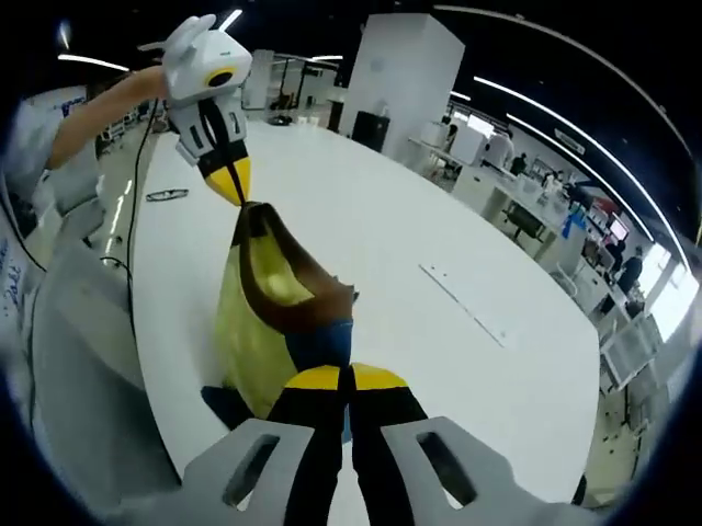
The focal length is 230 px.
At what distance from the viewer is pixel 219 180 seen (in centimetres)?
18.9

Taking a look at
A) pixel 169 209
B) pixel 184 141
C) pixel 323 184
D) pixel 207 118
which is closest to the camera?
pixel 184 141

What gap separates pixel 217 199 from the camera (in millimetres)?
531

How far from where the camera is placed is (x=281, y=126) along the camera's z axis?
1.342m

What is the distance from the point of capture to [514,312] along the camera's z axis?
1.549ft

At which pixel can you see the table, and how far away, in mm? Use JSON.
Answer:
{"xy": [439, 362], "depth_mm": 337}

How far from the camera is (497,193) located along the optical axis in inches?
76.99

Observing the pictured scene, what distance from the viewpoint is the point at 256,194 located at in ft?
1.930

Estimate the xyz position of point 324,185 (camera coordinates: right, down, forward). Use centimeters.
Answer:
(-7.6, -24.8, 71.2)

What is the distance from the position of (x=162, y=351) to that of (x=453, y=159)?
253.8 centimetres

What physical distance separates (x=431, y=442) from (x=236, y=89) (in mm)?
299

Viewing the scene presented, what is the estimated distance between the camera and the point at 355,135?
2538 millimetres

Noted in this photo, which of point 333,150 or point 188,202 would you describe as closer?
point 188,202

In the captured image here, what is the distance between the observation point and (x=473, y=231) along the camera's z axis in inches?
29.37

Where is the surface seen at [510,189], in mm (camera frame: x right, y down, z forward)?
(1658, -759, 1858)

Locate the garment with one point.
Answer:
(269, 312)

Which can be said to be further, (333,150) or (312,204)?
(333,150)

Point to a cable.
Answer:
(170, 195)

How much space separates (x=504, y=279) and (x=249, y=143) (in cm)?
119.4

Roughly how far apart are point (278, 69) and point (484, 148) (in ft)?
18.266
